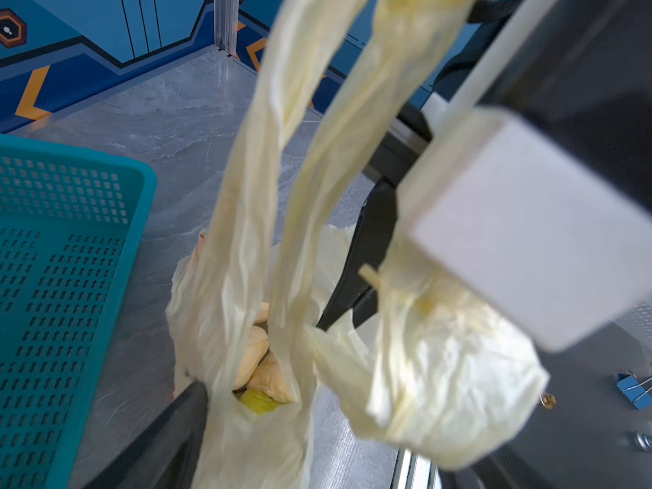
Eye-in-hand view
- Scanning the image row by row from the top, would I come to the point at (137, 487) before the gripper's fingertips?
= no
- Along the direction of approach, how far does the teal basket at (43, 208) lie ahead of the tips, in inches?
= 10.7
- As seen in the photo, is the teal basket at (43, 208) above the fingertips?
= yes
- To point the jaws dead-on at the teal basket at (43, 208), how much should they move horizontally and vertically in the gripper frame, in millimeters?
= left: 356 and down: 37
